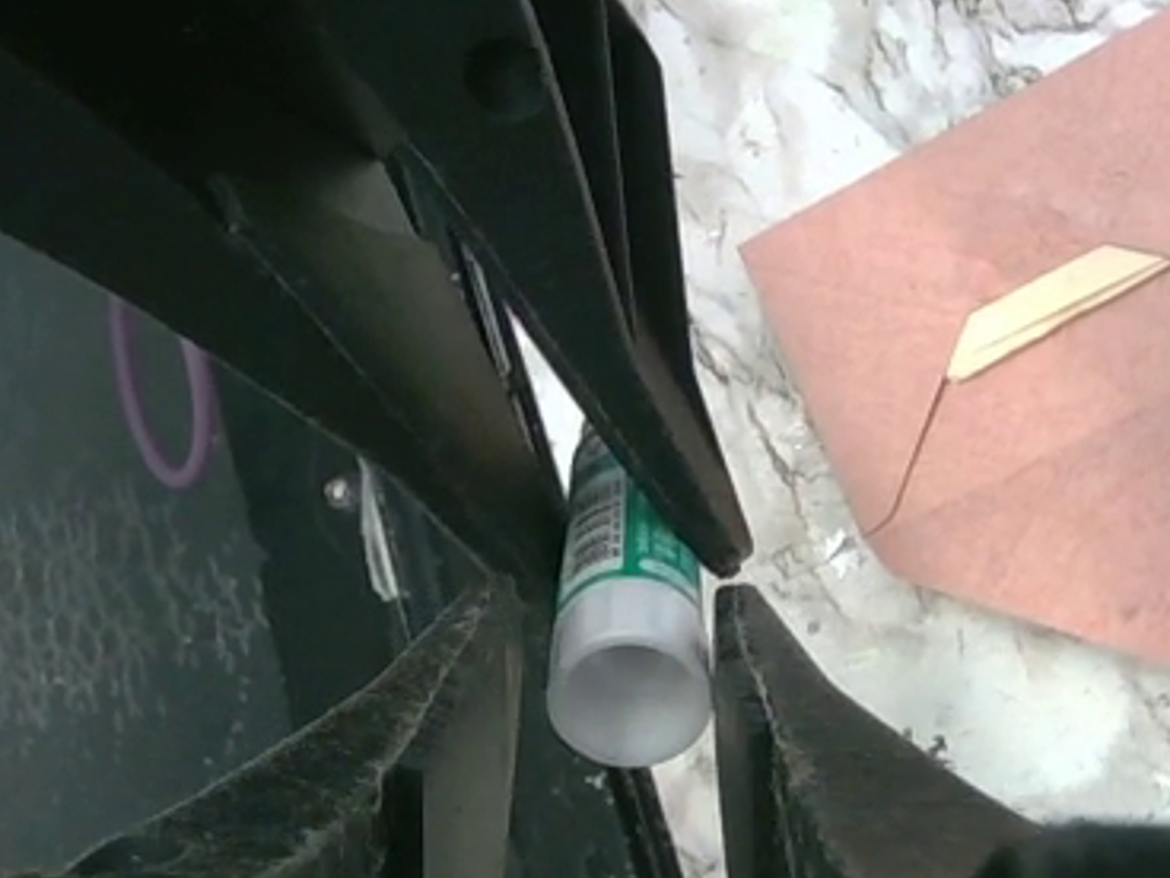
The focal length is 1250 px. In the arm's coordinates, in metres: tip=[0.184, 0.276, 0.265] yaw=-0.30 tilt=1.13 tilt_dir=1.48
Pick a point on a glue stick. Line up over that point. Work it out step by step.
Glue stick: at (627, 695)
Spot straight below the gripper: (612, 611)
Offset right in the picture ≈ 0.002 m
Offset up in the picture ≈ -0.010 m
Picture right, in the arm's axes = (cos(yaw), sin(yaw)) = (cos(-0.30), sin(-0.30)) = (0.955, -0.296)
Picture up, in the arm's axes = (-sin(yaw), cos(yaw)) = (0.296, 0.955)
Move = offset right * picture right + offset up * picture up = 0.002 * (0.955, -0.296) + (-0.010) * (0.296, 0.955) = (-0.001, -0.010) m
Target = tip + move = (0.184, 0.276) + (-0.001, -0.010) = (0.183, 0.266) m
Distance to move = sqrt((-0.001)^2 + (-0.010)^2) = 0.010 m
Lined up to begin with (within 0.02 m)? 0.010 < 0.02, so yes
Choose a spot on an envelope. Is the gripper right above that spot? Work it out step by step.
Envelope: at (1120, 472)
Spot straight below the gripper: (612, 611)
Offset right in the picture ≈ 0.040 m
Offset up in the picture ≈ 0.056 m
Picture right, in the arm's axes = (cos(yaw), sin(yaw)) = (cos(-0.30), sin(-0.30)) = (0.955, -0.296)
Picture up, in the arm's axes = (-sin(yaw), cos(yaw)) = (0.296, 0.955)
Move = offset right * picture right + offset up * picture up = 0.040 * (0.955, -0.296) + 0.056 * (0.296, 0.955) = (0.055, 0.042) m
Target = tip + move = (0.184, 0.276) + (0.055, 0.042) = (0.239, 0.318) m
Distance to move = sqrt(0.055^2 + 0.042^2) = 0.069 m
Lined up (within 0.02 m)? 0.069 >= 0.02, so no
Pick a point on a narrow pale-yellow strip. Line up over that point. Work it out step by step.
Narrow pale-yellow strip: at (1101, 278)
Spot straight below the gripper: (612, 611)
Offset right in the picture ≈ 0.040 m
Offset up in the picture ≈ 0.116 m
Picture right, in the arm's axes = (cos(yaw), sin(yaw)) = (cos(-0.30), sin(-0.30)) = (0.955, -0.296)
Picture up, in the arm's axes = (-sin(yaw), cos(yaw)) = (0.296, 0.955)
Move = offset right * picture right + offset up * picture up = 0.040 * (0.955, -0.296) + 0.116 * (0.296, 0.955) = (0.073, 0.099) m
Target = tip + move = (0.184, 0.276) + (0.073, 0.099) = (0.257, 0.375) m
Distance to move = sqrt(0.073^2 + 0.099^2) = 0.123 m
Lined up to begin with (within 0.02 m)? 0.123 >= 0.02, so no
